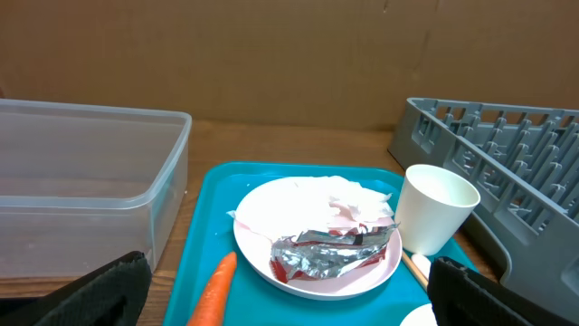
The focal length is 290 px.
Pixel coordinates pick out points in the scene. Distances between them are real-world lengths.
Q: Judging from the image, how far is the point at column 501, row 86 from the point at column 441, row 185?
A: approx. 46.2 cm
Q: checking depth order, the point at column 501, row 86 or the point at column 441, row 185 nearer the camera?
A: the point at column 441, row 185
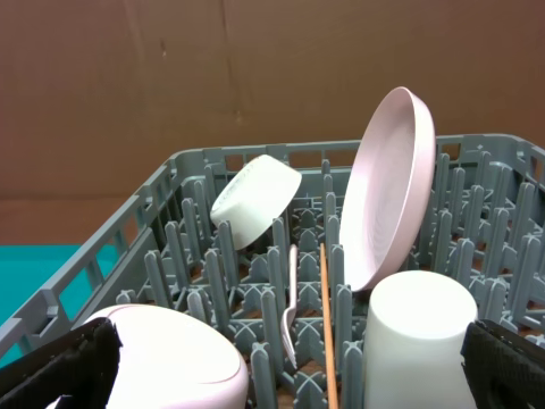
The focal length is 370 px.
Q: Judging from the image, how far is the point at column 134, row 109 from the point at column 384, row 376?
A: approx. 56.4 cm
Q: checking depth order, the point at column 267, row 116 or the point at column 513, row 328 nearer the camera?
A: the point at column 513, row 328
